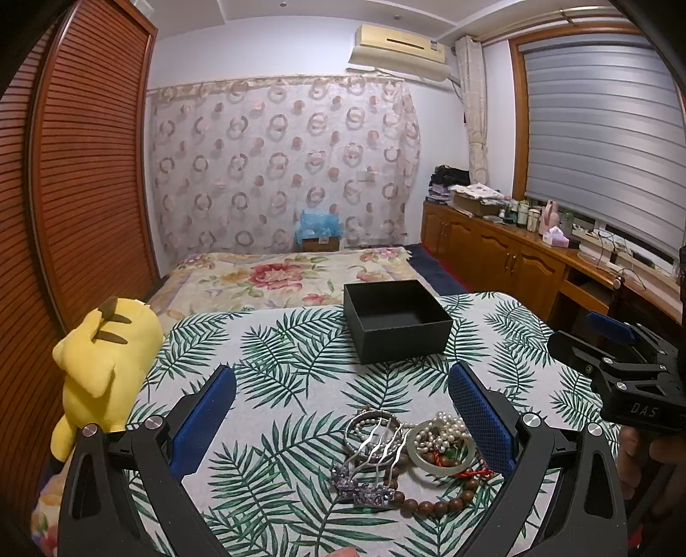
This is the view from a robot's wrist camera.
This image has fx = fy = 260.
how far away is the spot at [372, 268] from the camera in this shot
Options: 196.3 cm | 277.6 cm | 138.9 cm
138.9 cm
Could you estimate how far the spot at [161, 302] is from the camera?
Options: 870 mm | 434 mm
870 mm
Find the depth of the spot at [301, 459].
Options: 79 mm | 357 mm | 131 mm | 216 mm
216 mm
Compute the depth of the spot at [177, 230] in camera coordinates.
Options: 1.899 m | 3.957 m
1.899 m
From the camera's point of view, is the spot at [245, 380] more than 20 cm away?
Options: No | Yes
Yes
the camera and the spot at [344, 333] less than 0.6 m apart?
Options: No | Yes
Yes
